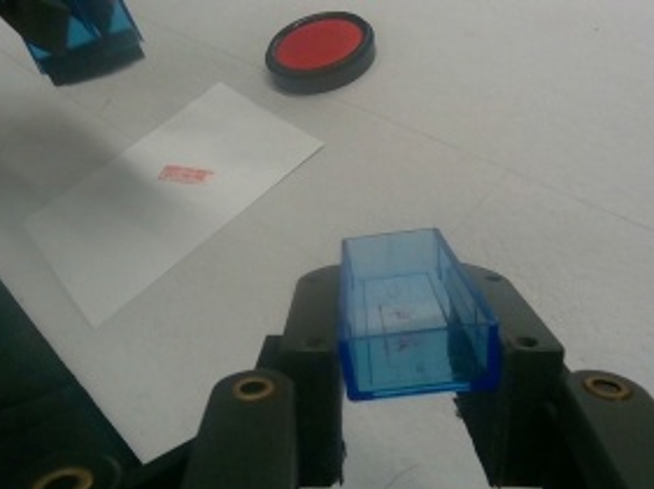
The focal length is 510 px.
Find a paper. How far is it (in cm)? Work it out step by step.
Location: (115, 231)
Edges: (59, 275), (265, 111)
Size in the image = √((265 − 59)² + (275 − 111)²) = 263 px
Real size ≈ 14.6 cm
Depth = focal length × real size ÷ size in the image = 510 × 14.6 ÷ 263 = 28.3 cm
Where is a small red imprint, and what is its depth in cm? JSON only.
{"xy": [187, 175], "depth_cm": 28.4}
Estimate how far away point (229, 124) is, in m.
0.302
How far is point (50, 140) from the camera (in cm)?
33.3
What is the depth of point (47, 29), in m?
0.196
